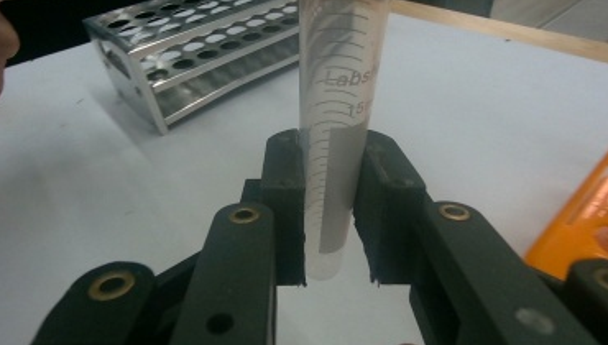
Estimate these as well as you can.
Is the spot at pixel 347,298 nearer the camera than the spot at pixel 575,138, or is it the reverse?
The spot at pixel 347,298.
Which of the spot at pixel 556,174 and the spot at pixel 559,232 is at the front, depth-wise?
The spot at pixel 559,232.
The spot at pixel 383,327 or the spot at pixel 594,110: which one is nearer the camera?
The spot at pixel 383,327.
